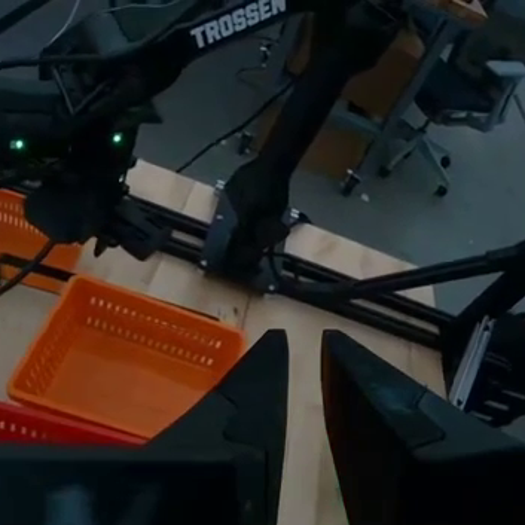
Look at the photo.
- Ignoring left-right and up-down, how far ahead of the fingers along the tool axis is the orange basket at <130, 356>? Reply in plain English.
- The orange basket at <130, 356> lies ahead of the gripper tips, along the gripper axis, by 27.3 cm.
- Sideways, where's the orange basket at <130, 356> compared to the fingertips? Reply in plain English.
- The left/right gap between the gripper fingers and the orange basket at <130, 356> measures 13.0 cm to the left.
